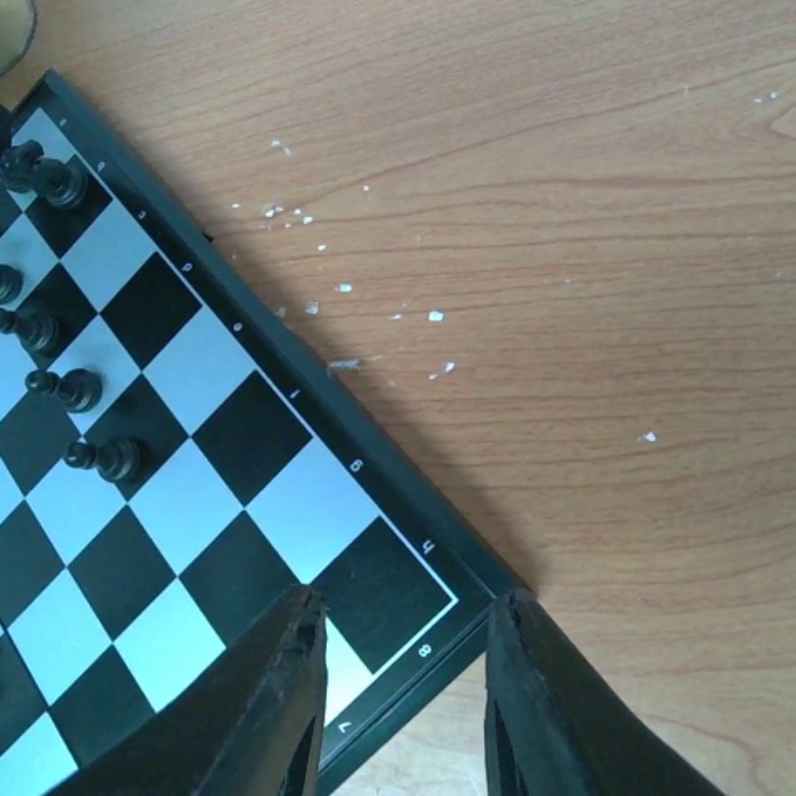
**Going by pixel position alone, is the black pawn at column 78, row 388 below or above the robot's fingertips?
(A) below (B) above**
(B)

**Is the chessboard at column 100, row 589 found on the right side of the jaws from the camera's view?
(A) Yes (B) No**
(B)

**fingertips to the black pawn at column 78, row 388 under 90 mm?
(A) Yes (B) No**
(B)

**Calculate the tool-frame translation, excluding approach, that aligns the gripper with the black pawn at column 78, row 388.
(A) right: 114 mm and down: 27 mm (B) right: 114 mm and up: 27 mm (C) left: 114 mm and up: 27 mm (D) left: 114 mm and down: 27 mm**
(D)

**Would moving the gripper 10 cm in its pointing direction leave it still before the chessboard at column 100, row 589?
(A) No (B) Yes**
(A)

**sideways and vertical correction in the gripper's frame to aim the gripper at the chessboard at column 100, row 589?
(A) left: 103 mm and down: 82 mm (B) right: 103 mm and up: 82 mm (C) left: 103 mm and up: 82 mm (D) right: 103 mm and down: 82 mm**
(A)

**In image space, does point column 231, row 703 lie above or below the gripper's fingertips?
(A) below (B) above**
(A)

